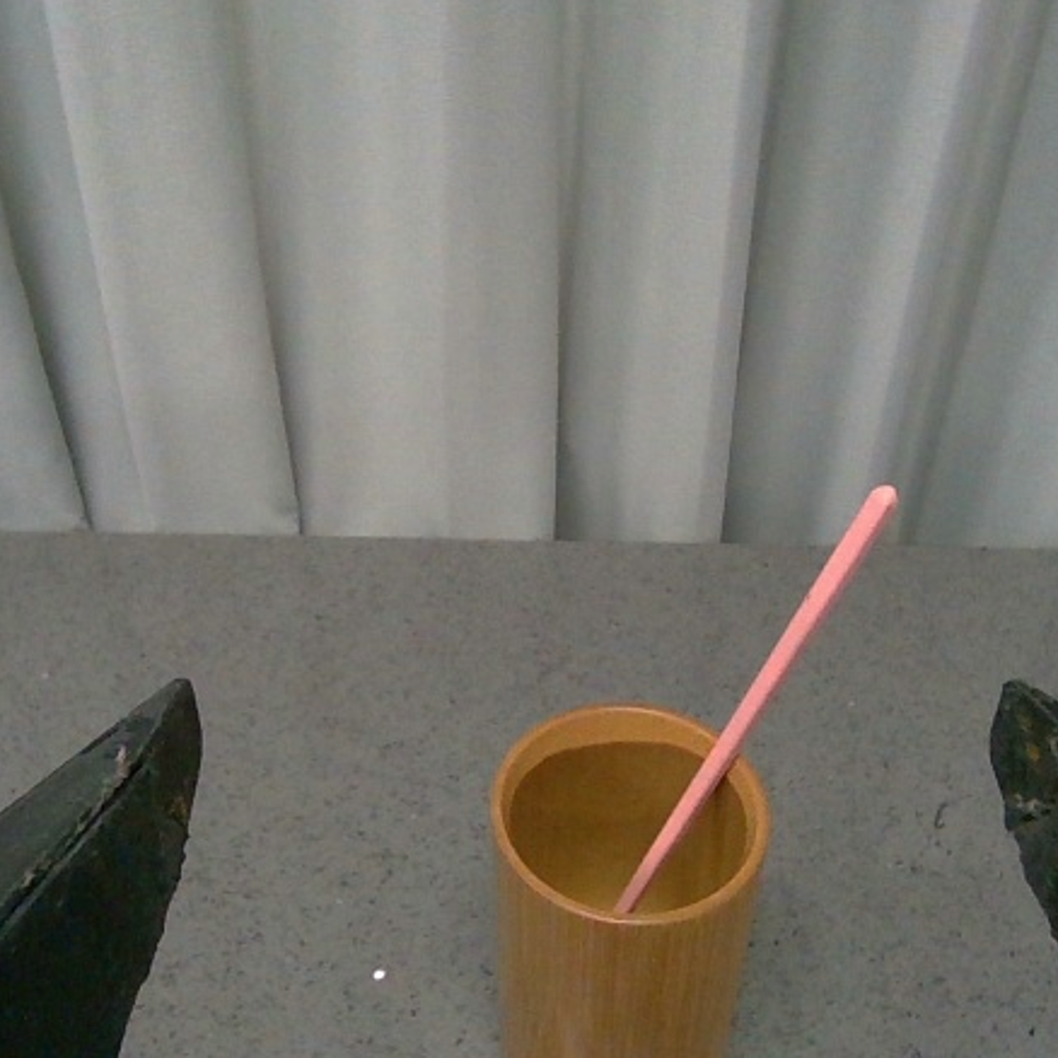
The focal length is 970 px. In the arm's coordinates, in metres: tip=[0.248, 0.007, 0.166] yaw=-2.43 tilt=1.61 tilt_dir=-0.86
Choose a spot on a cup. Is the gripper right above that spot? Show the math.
Cup: pixel (602, 984)
Where the gripper would land: below the image
Offset right in the image ≈ 0.016 m
Offset up in the image ≈ 0.096 m
Image right, in the arm's axes = (cos(yaw), sin(yaw)) = (cos(-2.43), sin(-2.43)) = (-0.757, -0.653)
Image up, in the arm's axes = (-sin(yaw), cos(yaw)) = (0.653, -0.757)
Move = offset right × image right + offset up × image up = 0.016 × (-0.757, -0.653) + 0.096 × (0.653, -0.757) = (0.051, -0.083) m
Goal = tip + move = (0.248, 0.007) + (0.051, -0.083) = (0.299, -0.076) m
Length of the move = √(0.051² + (-0.083)²) = 0.097 m
Lined up (within 0.02 m)? 0.097 ≥ 0.02, so no
